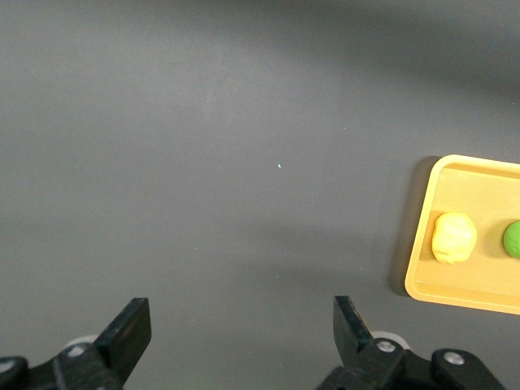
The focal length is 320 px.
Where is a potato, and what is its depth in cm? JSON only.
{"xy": [453, 238], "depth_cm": 52.2}
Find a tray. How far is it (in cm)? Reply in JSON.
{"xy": [422, 244], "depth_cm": 56.9}
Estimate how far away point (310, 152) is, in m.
0.55
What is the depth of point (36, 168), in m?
0.56
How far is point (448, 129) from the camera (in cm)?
54.1
